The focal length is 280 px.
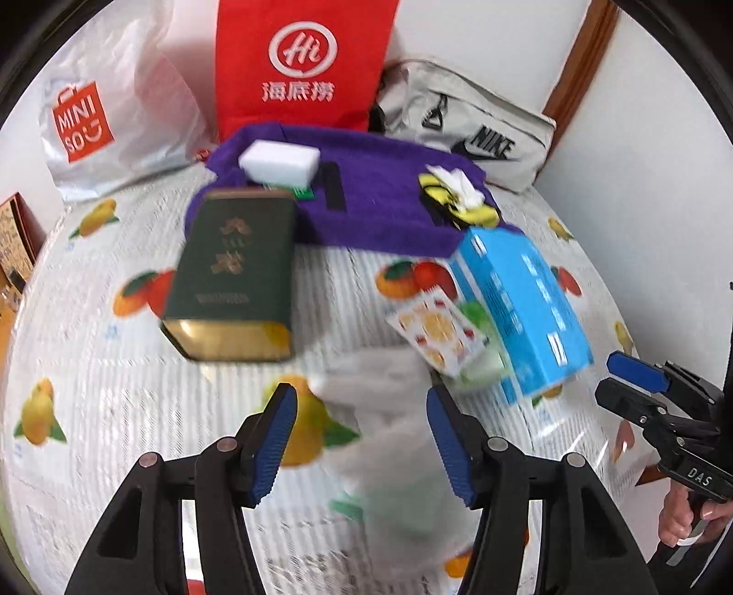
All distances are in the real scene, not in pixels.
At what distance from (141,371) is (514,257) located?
0.324 metres

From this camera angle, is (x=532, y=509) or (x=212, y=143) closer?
(x=532, y=509)

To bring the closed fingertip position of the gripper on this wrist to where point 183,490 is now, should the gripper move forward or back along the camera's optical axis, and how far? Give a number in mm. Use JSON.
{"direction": "back", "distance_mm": 71}

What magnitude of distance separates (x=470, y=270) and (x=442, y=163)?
9.07 inches

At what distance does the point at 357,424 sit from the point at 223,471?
130 mm

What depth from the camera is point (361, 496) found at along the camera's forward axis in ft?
0.512

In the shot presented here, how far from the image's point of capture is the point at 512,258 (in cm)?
22.3

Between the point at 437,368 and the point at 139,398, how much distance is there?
21.6 cm

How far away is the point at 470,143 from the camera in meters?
0.356

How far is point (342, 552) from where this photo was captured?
13.3cm

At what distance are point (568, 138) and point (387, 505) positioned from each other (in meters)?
0.825

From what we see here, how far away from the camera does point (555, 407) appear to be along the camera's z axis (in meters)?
0.220

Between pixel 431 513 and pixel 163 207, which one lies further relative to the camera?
pixel 163 207

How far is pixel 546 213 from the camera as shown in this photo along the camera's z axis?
1.478ft

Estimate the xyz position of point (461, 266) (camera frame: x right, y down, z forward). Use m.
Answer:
(0.097, -0.050, 0.261)

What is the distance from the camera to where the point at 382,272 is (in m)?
0.258

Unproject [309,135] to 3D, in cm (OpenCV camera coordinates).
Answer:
(-7.4, -25.6, 33.1)

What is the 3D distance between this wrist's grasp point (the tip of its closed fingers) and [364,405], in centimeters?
4.8

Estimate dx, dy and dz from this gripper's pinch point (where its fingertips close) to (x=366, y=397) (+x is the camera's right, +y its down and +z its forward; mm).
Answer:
(3, 16, 43)

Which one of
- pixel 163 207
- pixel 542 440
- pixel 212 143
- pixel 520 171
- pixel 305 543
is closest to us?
pixel 305 543

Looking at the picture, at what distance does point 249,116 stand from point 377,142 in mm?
190

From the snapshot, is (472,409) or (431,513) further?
(472,409)

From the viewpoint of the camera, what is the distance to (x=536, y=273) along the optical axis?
0.720 feet

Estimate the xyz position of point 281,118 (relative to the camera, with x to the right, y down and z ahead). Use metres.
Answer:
(-0.112, -0.281, 0.311)

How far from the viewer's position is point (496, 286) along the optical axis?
8.50 inches

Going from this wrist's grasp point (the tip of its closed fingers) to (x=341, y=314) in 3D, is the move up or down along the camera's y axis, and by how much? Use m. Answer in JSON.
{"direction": "up", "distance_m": 0.037}

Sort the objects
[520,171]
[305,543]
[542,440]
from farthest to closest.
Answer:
[520,171]
[542,440]
[305,543]
